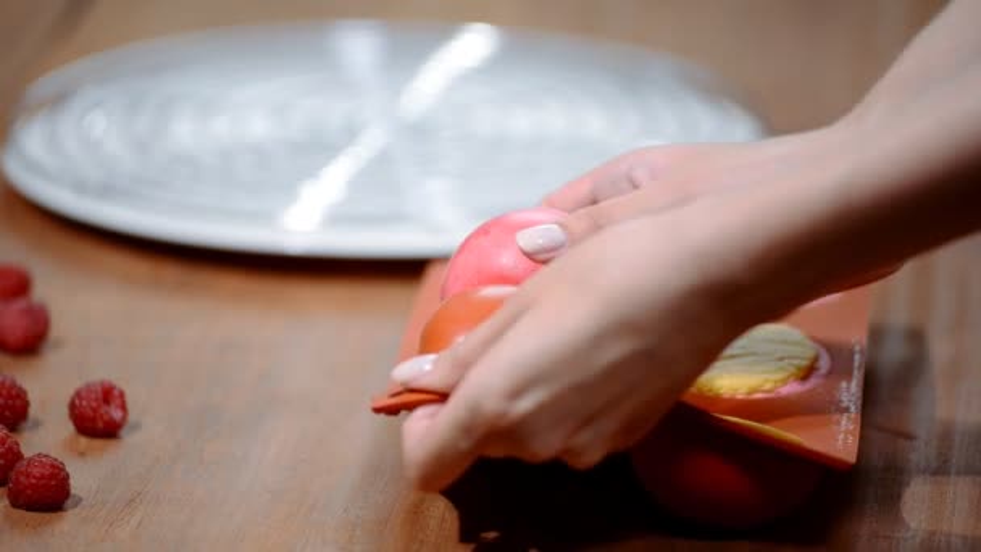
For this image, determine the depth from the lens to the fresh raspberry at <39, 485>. 63.5cm
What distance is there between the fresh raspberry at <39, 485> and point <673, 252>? 22.6cm
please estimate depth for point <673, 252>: 53.8cm
